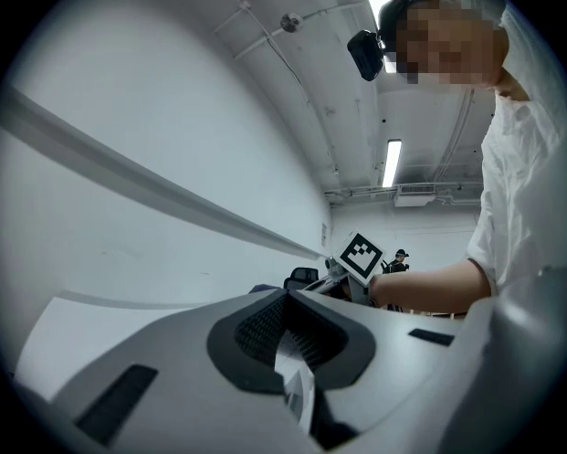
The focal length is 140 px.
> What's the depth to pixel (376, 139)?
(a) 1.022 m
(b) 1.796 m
(b) 1.796 m
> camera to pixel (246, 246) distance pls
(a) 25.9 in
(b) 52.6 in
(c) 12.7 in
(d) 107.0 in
(b) 52.6 in
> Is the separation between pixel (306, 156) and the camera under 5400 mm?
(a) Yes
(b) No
(a) Yes
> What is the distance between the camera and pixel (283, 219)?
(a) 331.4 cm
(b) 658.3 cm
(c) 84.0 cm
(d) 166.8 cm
(d) 166.8 cm
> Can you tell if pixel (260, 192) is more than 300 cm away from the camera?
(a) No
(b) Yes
(a) No
